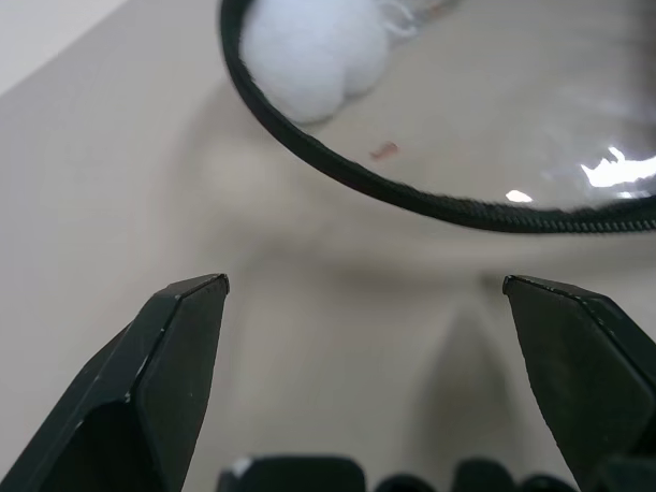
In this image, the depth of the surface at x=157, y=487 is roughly 6.4 cm.
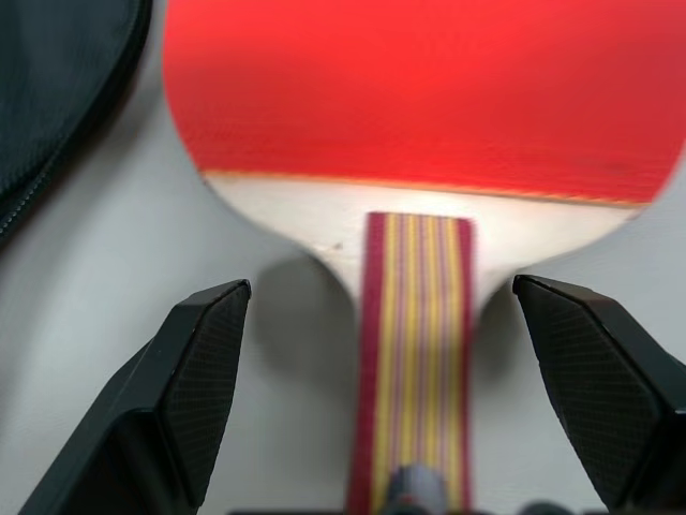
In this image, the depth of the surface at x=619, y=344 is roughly 6.8 cm.
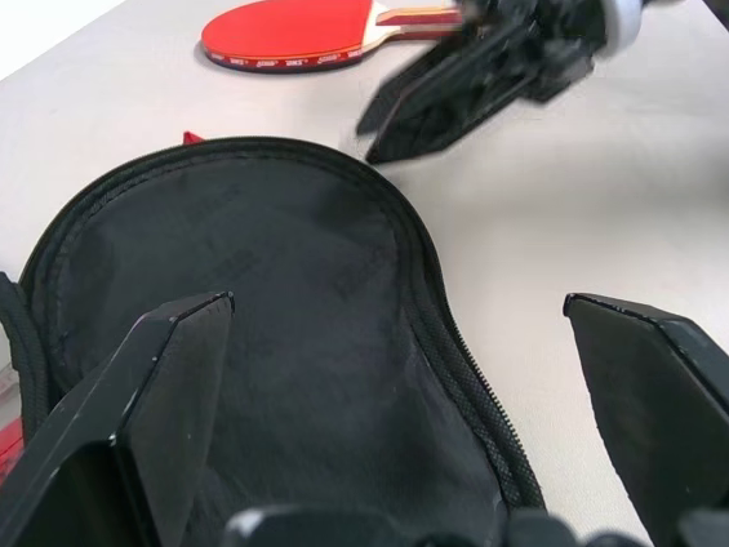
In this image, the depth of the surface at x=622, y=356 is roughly 8.4 cm.
